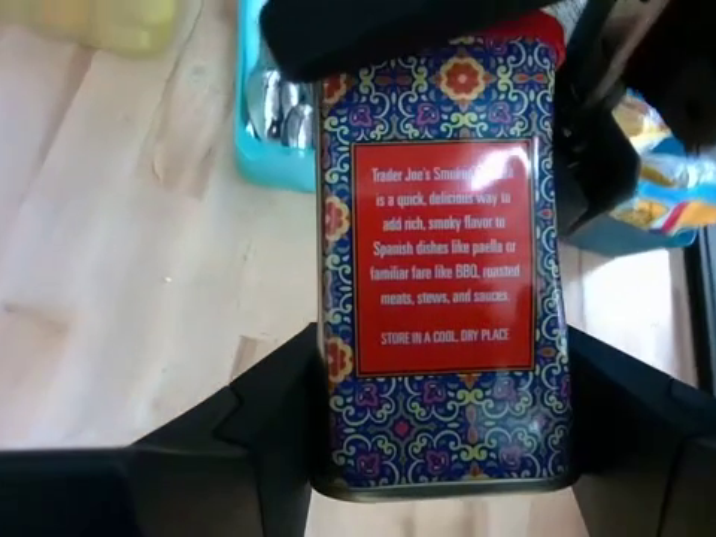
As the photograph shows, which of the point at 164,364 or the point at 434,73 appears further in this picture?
the point at 164,364

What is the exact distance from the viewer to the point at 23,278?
0.889ft

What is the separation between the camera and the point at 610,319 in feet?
1.344

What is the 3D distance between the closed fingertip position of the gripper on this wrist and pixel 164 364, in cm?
21.8

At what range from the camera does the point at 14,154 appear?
0.287m

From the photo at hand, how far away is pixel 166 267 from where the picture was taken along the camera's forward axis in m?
0.297

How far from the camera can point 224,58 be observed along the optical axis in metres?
0.353

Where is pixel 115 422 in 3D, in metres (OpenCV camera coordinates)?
(-0.127, 0.081, 0.266)

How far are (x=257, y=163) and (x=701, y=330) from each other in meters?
0.430

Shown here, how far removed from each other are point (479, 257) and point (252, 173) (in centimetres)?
25.9

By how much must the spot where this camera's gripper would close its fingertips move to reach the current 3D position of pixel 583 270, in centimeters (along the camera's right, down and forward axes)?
(18.1, -1.6, 30.8)

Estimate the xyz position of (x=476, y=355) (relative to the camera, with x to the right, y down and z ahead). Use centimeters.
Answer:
(1.9, 1.4, 7.8)

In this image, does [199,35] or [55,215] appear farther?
[199,35]

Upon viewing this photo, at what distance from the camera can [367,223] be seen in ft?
0.266

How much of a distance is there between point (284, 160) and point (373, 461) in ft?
0.786

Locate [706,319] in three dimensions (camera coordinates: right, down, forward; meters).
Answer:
(0.333, 0.049, 0.439)

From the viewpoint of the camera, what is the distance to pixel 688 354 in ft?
1.415

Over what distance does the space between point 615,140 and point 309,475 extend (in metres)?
0.136

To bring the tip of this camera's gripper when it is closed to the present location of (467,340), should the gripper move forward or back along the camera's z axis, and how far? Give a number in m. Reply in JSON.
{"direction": "back", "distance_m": 0.029}

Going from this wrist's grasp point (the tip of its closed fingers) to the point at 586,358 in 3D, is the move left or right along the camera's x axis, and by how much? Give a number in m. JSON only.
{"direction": "right", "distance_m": 0.021}

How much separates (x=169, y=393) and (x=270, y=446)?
0.234 m

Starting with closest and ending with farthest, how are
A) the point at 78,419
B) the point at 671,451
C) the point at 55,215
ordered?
the point at 671,451, the point at 78,419, the point at 55,215

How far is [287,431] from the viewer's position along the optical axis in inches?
2.92

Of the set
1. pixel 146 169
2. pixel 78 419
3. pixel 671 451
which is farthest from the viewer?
pixel 146 169

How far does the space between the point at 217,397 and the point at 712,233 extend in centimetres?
57.2

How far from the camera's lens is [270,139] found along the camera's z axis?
1.095ft
